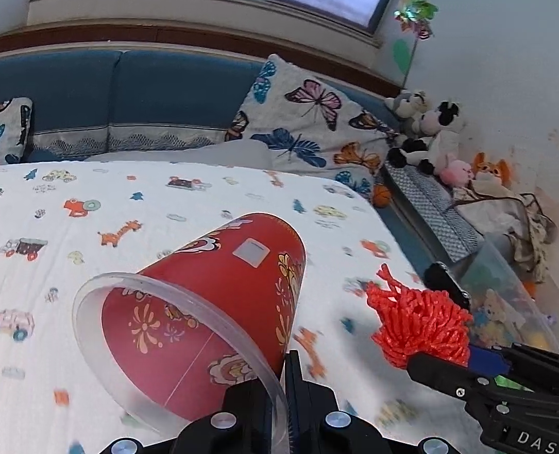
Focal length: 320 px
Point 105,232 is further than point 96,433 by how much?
5.6in
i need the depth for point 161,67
37.0in
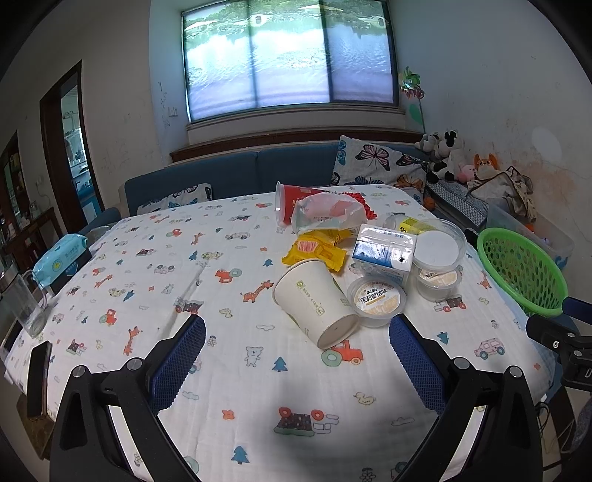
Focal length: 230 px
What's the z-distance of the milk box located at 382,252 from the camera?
8.7in
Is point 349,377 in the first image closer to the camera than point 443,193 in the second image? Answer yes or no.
yes
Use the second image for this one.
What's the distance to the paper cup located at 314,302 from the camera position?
8.7in
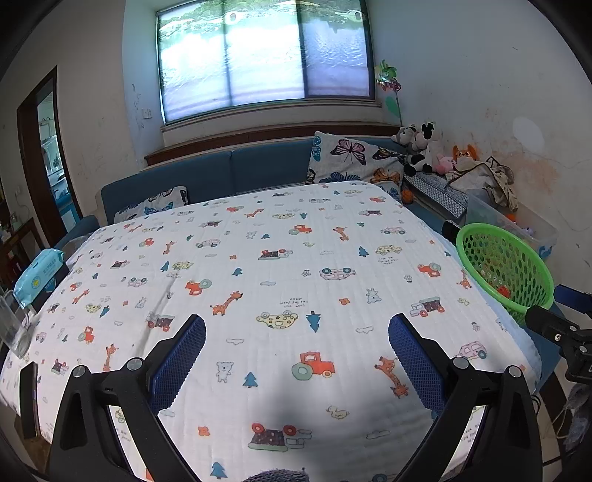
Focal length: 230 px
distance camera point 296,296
12.1in
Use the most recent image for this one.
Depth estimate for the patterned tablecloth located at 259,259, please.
15.0in
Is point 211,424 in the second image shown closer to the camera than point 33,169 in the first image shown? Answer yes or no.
yes
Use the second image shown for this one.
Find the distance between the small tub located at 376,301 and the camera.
10.0in
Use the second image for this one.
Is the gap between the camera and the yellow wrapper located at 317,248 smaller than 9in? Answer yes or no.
no
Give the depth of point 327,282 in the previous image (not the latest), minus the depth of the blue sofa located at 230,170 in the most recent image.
-41.2in
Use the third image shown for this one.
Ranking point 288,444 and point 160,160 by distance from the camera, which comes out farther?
point 160,160
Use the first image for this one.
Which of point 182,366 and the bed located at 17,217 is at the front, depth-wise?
point 182,366
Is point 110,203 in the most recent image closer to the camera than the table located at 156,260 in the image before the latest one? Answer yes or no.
no
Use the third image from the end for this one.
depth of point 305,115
41.2in
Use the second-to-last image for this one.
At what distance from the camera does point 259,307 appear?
11.5in
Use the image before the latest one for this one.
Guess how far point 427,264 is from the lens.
10.7in
